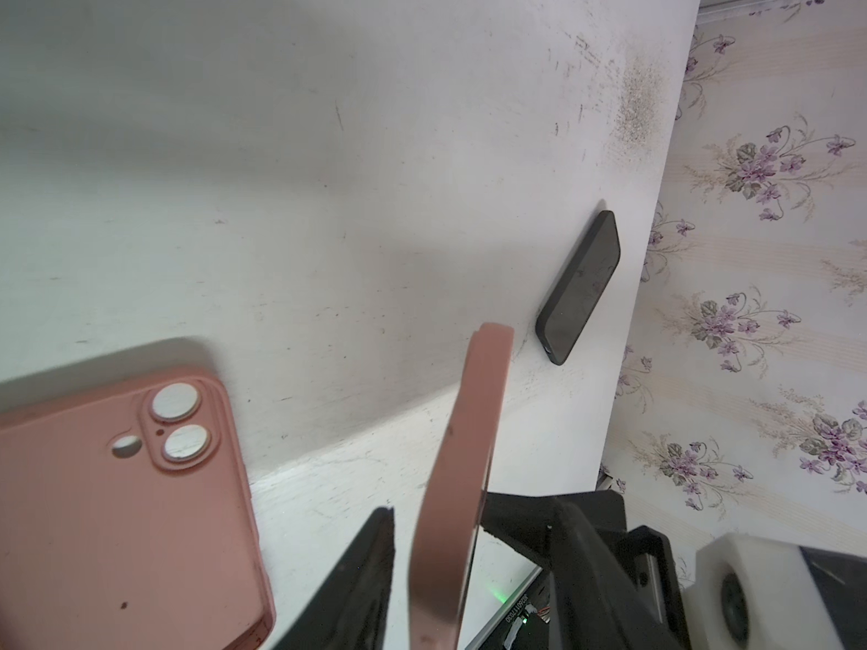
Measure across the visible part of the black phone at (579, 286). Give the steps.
Actual size ≈ 15.5 cm
Opposite edges: (545, 351), (615, 222)
Size in pixels = √((615 - 545)² + (351 - 222)²) = 147 px
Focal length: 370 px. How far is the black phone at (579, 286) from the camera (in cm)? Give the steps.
Depth = focal length · actual size / size in pixels = 370 · 15.5 / 147 = 39.0 cm
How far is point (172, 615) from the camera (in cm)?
16.1
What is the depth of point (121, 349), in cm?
12.8
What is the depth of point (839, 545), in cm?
51.5
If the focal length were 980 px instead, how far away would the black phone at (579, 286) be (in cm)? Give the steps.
Depth = focal length · actual size / size in pixels = 980 · 15.5 / 147 = 103.3 cm
